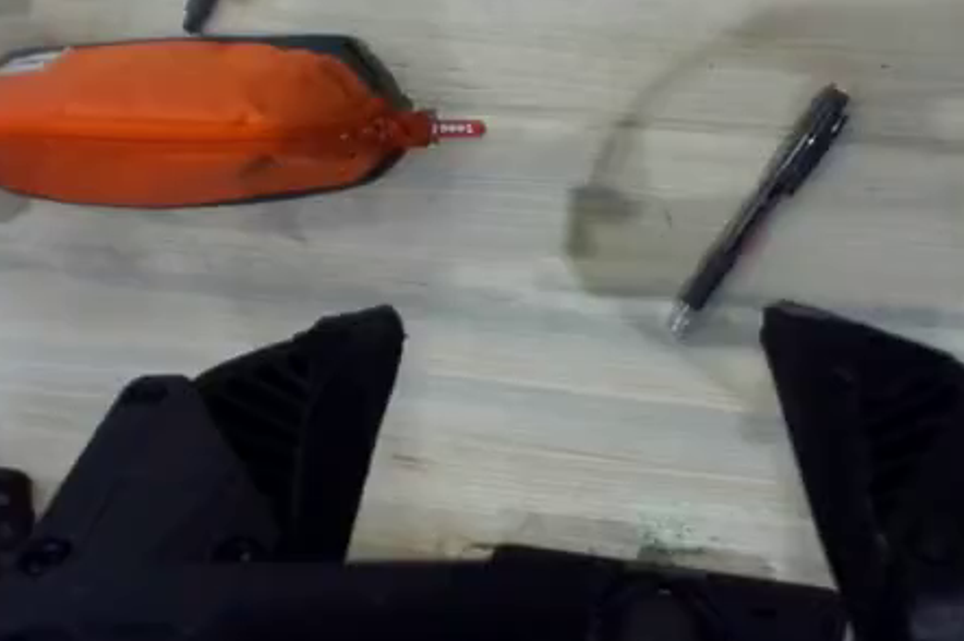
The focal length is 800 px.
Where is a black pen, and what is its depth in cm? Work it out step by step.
Location: (812, 138)
Opposite edges: (672, 333), (843, 93)
Apparent size = sqrt((843 - 672)^2 + (333 - 93)^2) = 295 px
Physical size: about 14.5 cm
Depth = focal length * physical size / apparent size = 800 * 14.5 / 295 = 39.3 cm
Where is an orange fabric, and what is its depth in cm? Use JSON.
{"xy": [197, 121], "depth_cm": 34.9}
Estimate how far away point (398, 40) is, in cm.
40.7
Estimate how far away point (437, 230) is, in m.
0.427
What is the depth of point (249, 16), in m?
0.415
